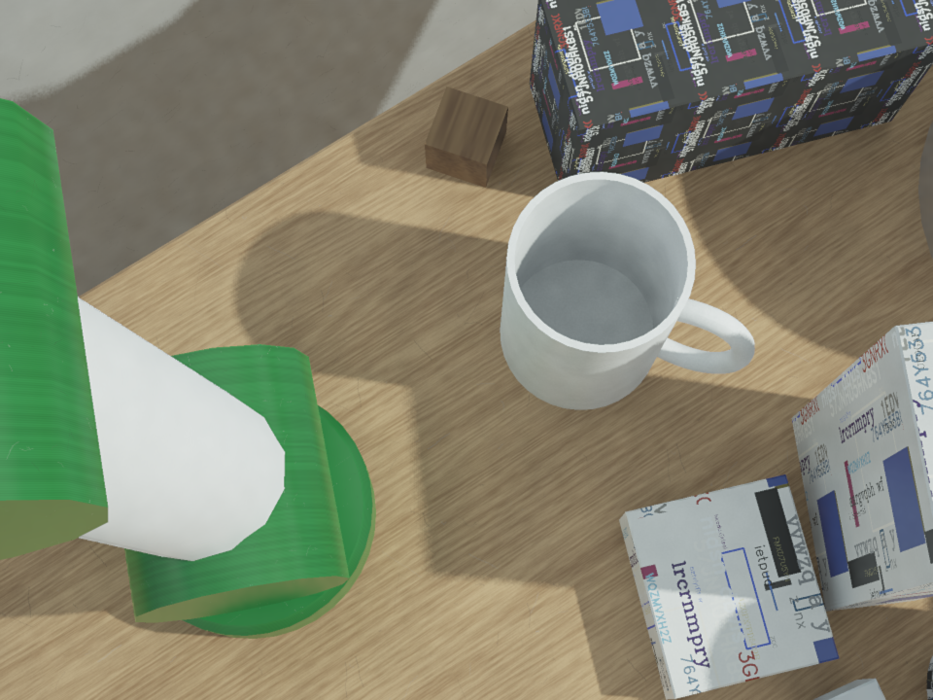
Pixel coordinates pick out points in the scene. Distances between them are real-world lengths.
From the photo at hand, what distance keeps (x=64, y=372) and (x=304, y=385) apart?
0.26 metres

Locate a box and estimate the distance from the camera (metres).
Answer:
(727, 587), 0.634 metres

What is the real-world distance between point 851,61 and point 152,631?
0.40 metres

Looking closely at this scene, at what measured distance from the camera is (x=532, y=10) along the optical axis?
157.9cm

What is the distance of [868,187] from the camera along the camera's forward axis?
70.9cm

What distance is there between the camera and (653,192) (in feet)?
1.93

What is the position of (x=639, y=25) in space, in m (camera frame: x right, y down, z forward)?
(0.075, -0.141, 0.629)

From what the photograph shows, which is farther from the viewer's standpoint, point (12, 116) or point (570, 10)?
point (570, 10)

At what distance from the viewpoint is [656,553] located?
63.7 centimetres

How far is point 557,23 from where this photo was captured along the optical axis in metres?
0.63

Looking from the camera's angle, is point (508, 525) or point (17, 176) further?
point (508, 525)

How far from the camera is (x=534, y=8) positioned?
1.58 metres

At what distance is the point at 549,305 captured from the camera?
69.0 cm

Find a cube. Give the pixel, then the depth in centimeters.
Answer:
(466, 136), 68.2 centimeters

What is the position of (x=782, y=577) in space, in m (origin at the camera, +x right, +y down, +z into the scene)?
(0.138, 0.099, 0.635)

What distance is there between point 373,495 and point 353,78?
87.3 cm

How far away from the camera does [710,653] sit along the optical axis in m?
0.63

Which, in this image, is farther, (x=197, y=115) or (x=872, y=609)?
(x=197, y=115)

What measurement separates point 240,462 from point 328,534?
0.08m
